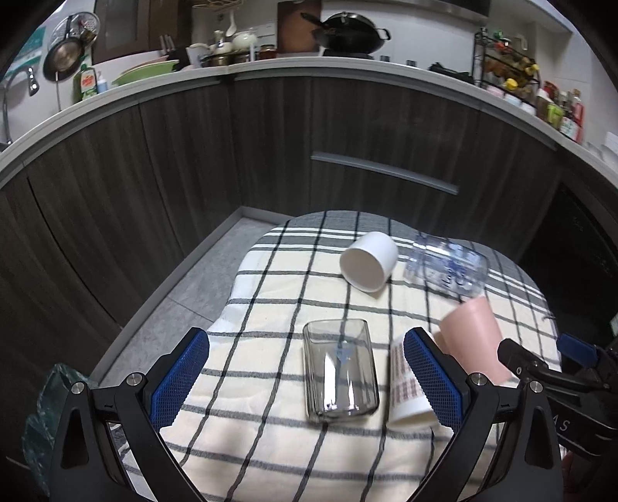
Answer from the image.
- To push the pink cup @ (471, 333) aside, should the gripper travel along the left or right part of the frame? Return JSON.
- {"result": "right"}
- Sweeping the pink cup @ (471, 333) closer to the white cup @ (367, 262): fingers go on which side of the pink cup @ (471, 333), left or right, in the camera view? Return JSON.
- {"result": "right"}
